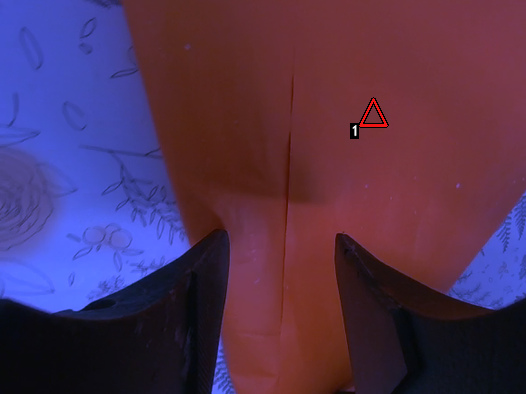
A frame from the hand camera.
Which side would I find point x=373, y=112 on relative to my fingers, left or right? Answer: right
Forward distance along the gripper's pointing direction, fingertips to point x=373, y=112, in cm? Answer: 6.3
